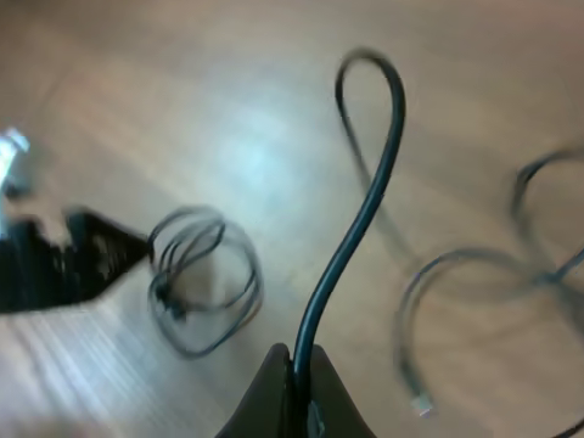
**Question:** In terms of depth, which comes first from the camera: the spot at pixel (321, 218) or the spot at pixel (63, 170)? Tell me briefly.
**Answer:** The spot at pixel (321, 218) sits closer.

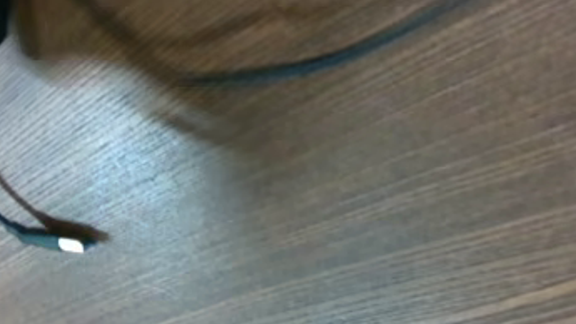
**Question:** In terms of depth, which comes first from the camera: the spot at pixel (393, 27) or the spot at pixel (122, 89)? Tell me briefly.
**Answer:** The spot at pixel (393, 27) sits closer.

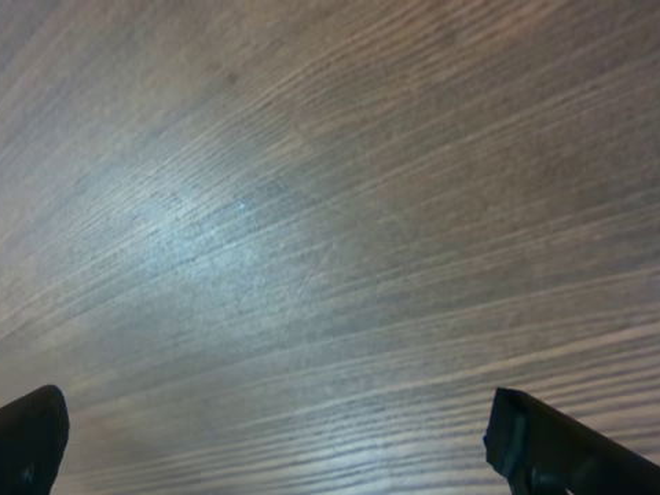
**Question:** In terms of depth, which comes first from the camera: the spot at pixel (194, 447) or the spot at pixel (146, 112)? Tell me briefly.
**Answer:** The spot at pixel (146, 112) sits closer.

